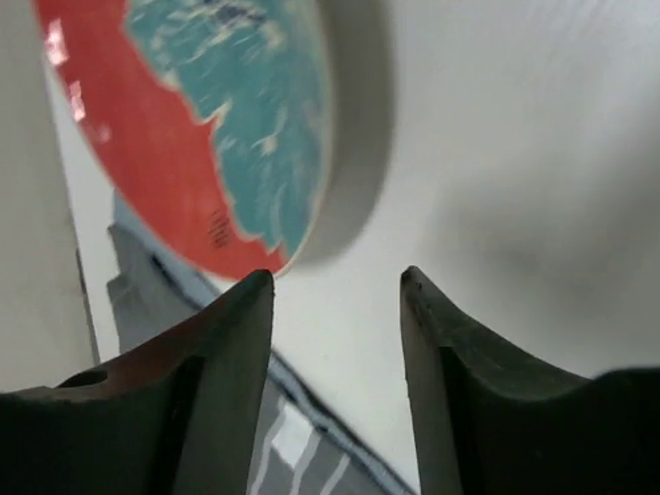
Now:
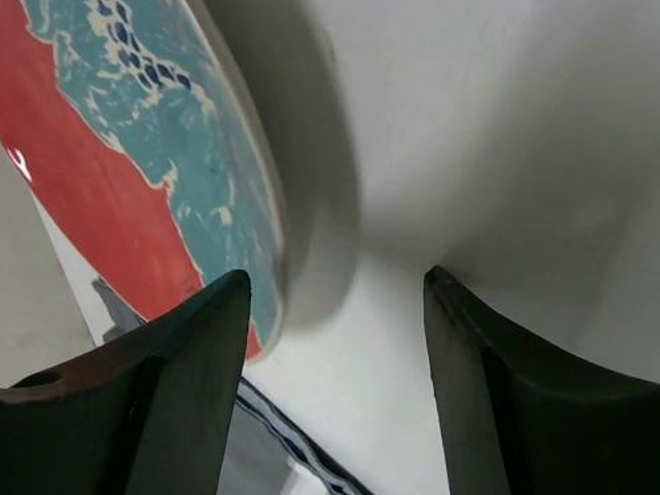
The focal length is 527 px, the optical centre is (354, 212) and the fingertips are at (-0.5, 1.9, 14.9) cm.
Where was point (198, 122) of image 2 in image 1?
[260, 59]
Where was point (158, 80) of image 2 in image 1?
[229, 20]
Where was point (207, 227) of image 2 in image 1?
[247, 159]
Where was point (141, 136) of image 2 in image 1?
[199, 73]
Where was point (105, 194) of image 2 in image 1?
[151, 130]
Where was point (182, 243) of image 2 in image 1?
[218, 175]
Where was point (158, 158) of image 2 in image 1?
[212, 94]
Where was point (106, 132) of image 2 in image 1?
[165, 70]
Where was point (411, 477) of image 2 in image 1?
[394, 415]
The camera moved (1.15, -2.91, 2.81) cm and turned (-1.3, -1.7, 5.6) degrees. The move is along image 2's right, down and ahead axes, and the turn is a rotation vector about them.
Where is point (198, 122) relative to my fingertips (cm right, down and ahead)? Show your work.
Same point in image 1: (260, 59)
Lens distortion: small
Corrected for the turn = (260, 59) rotated by (1.3, 1.7, -5.6) degrees = (260, 56)
Disparity in y = 56 − 122 = -66 px
Pixels from centre = 56 − 212 = -156 px
Depth = (focal length × move down − pixels from centre × move ahead) ÷ disparity = (527 × (-2.91) − (-156) × 2.81) ÷ (-66) = (-1533.57 − (-438.36)) ÷ (-66) = -1095.21 ÷ (-66) = 16.6 cm
Right of the camera = (x − centre x) × depth ÷ focal length = (198 − 354) × 16.6 ÷ 527 = -4.9 cm
Down from the camera = (y − centre y) × depth ÷ focal length = (122 − 212) × 16.6 ÷ 527 = -2.8 cm
Offset = (right, down, depth) − fingertips = (-4.9, -2.8, 16.6) − (-0.5, 1.9, 14.9) = (-4.4, -4.7, 1.7) cm
Would closing now pinch that exact spot? no
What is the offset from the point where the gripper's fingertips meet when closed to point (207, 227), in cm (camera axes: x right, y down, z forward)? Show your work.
Same point in image 1: (247, 159)
Lens distortion: small
Corrected for the turn = (247, 159) rotated by (1.3, 1.7, -5.6) degrees = (258, 157)
Disparity in y = 157 − 227 = -70 px
Pixels from centre = 157 − 212 = -55 px
Depth = (focal length × move down − pixels from centre × move ahead) ÷ disparity = (527 × (-2.91) − (-55) × 2.81) ÷ (-70) = (-1533.57 − (-154.55)) ÷ (-70) = -1379.02 ÷ (-70) = 19.7 cm
Right of the camera = (x − centre x) × depth ÷ focal length = (207 − 354) × 19.7 ÷ 527 = -5.5 cm
Down from the camera = (y − centre y) × depth ÷ focal length = (227 − 212) × 19.7 ÷ 527 = 0.6 cm
Offset = (right, down, depth) − fingertips = (-5.5, 0.6, 19.7) − (-0.5, 1.9, 14.9) = (-5.0, -1.3, 4.8) cm
Would closing now pinch that exact spot? no
